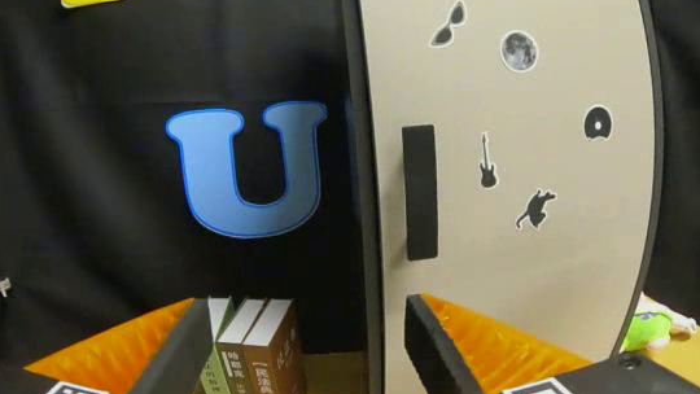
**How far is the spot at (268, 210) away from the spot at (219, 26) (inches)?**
17

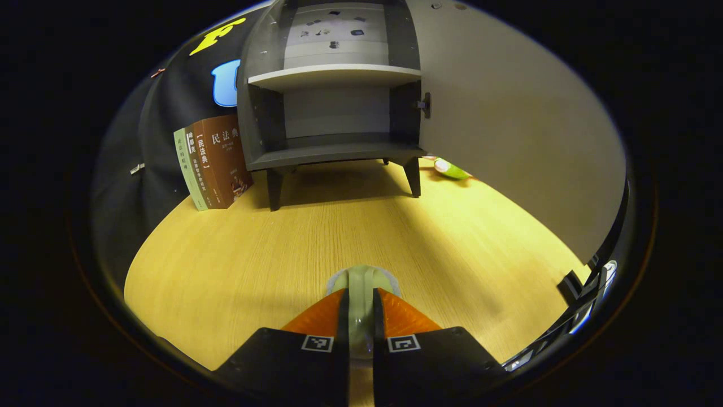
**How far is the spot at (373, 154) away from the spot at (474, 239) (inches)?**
11

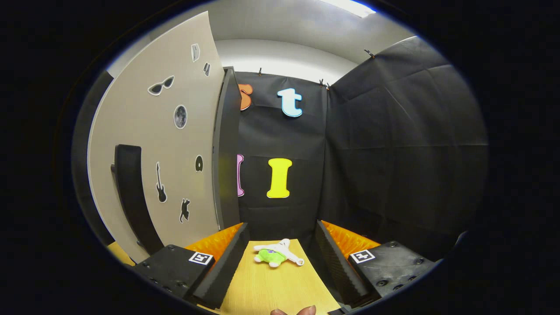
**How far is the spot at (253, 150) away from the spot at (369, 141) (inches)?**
28

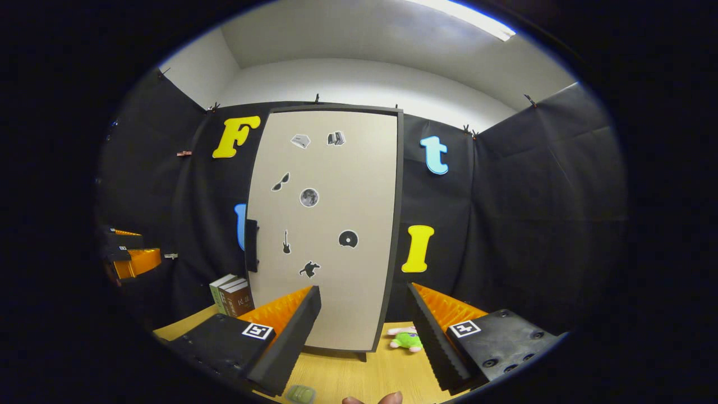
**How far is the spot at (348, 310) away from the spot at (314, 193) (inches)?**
14

